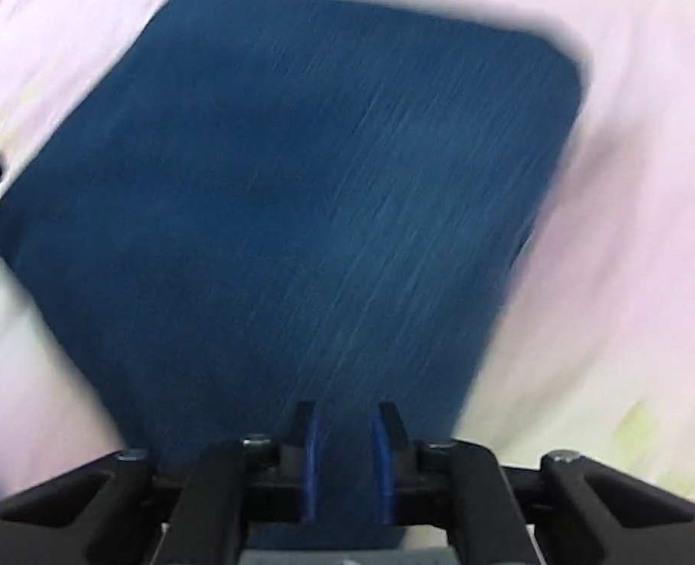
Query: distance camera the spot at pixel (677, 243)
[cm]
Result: 19.4 centimetres or so.
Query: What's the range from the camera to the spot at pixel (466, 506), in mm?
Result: Around 75 millimetres.
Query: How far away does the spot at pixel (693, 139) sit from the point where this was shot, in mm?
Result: 223 millimetres or so.
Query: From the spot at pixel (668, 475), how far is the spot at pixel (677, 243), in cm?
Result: Around 9.2 centimetres.
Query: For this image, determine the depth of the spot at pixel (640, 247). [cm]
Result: The camera is 19.7 centimetres from the spot at pixel (640, 247).
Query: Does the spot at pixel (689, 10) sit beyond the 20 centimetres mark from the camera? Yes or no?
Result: Yes.
